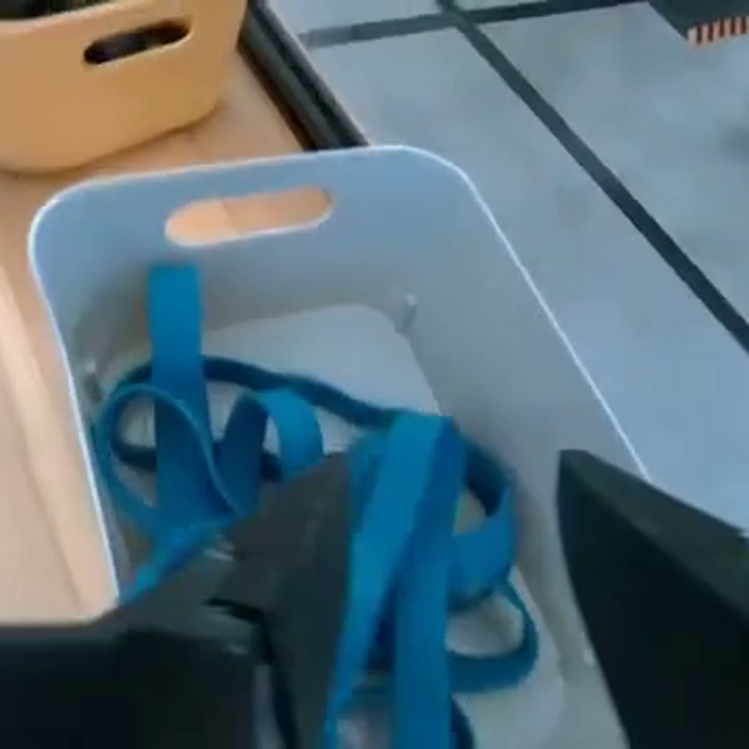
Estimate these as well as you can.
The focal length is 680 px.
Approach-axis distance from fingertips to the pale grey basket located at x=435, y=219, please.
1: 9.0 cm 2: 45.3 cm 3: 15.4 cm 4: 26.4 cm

3

